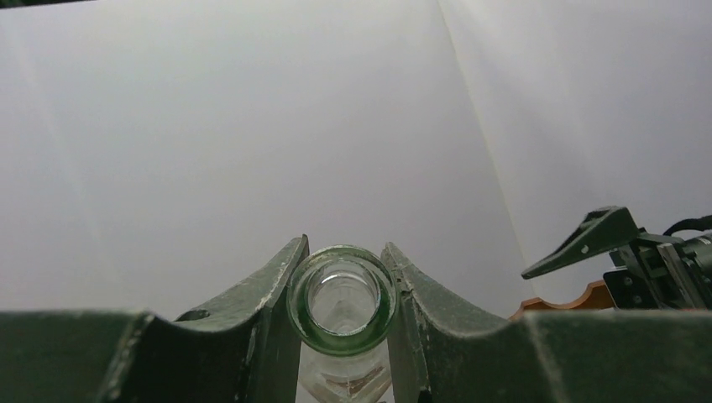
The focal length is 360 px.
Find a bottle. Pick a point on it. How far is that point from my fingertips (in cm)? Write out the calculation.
Where the fingertips would meet: at (343, 248), depth ≈ 14.9 cm
Bottle: at (342, 302), depth ≈ 10.9 cm
Ahead = object depth - fingertip depth = 10.9 - 14.9 = -4.0 cm
Right of the fingertips ≈ 0.0 cm
Down from the fingertips ≈ 1.2 cm
Straight-line distance = √(ahead² + right² + down²) = √((-4.0)² + 0.0² + 1.2²) = 4.2 cm
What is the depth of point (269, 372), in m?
0.079
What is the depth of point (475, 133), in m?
0.869
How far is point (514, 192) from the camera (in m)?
0.855
